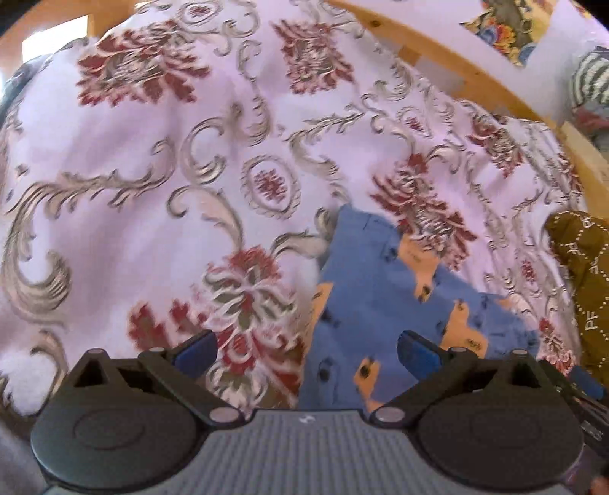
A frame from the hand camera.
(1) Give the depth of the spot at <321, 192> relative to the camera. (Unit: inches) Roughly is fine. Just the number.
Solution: 11
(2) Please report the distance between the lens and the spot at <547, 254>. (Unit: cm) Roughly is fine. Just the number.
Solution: 38
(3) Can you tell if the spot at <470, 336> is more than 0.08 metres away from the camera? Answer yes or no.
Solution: Yes.
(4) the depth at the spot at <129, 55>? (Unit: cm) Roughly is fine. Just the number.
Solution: 18
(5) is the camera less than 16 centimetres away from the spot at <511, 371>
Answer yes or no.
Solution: Yes.
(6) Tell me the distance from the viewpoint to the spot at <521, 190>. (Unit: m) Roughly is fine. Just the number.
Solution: 0.40
